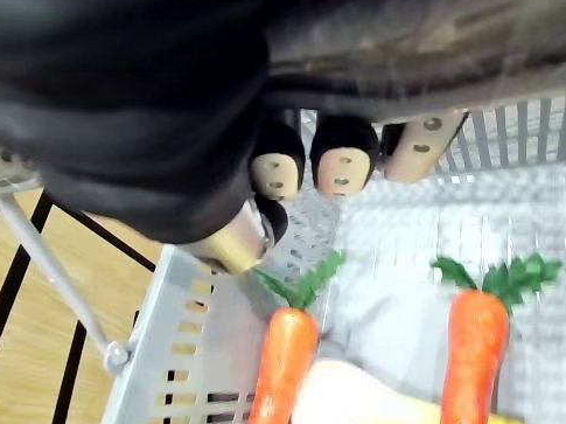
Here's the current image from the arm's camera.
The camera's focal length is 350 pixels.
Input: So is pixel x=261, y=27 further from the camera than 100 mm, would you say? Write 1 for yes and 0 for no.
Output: 0
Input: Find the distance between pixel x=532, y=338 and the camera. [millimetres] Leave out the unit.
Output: 263
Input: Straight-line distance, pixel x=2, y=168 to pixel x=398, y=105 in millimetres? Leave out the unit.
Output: 169
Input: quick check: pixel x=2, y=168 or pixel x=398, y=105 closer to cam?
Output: pixel x=398, y=105
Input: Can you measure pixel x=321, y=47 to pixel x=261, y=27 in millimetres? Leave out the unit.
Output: 12
